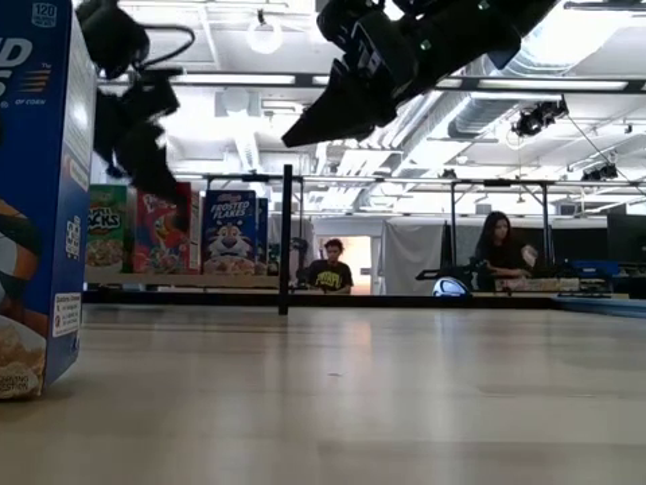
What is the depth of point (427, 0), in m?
0.385
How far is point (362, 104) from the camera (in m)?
0.356
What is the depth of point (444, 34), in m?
0.363
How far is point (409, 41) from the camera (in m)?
0.364
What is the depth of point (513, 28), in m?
0.370
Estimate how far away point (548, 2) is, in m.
0.364
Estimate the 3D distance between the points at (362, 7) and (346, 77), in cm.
5.5
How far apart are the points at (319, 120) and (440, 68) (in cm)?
10.9
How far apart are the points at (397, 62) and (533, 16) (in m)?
0.180
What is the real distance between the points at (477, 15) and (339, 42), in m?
0.116
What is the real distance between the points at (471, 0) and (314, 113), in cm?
15.8
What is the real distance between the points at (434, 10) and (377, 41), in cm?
11.6
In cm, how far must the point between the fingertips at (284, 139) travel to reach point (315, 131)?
3.0
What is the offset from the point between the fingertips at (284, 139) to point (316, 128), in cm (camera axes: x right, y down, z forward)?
2.8, -0.6, -1.4
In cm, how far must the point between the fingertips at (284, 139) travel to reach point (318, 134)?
3.2
